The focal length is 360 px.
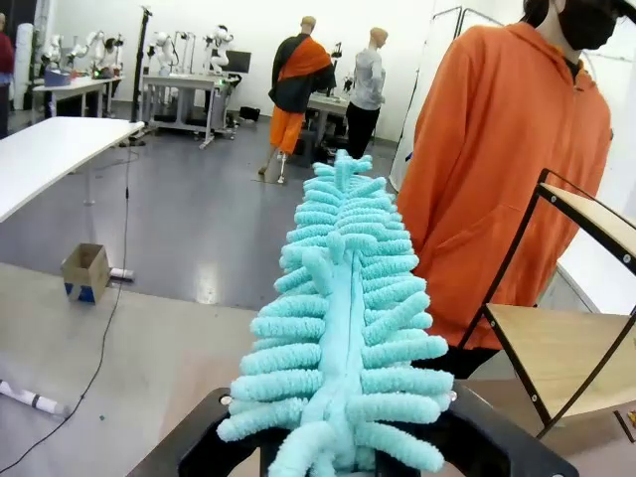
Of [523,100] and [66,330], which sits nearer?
[523,100]

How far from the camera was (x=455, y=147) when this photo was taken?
0.555 metres

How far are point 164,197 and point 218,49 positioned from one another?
228.4 cm

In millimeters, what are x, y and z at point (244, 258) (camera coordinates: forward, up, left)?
(2312, -13, 528)

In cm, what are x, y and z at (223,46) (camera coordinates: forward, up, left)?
(379.0, 260.1, 126.3)

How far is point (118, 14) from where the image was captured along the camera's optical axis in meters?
3.930

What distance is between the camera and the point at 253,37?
460.2 cm

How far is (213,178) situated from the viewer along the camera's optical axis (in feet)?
11.115

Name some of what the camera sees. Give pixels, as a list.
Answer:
- teal fluffy duster (344, 328)

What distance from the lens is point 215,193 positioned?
3082mm

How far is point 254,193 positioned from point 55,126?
1.997 metres

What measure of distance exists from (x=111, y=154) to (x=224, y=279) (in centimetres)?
268.8

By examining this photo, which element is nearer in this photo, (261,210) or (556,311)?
(556,311)

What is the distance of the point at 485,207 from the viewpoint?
0.583 metres

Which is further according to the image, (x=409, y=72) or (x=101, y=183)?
(x=409, y=72)

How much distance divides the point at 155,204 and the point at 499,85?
9.045ft

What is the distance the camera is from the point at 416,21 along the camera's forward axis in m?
4.447

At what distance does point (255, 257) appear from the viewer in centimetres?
235.4
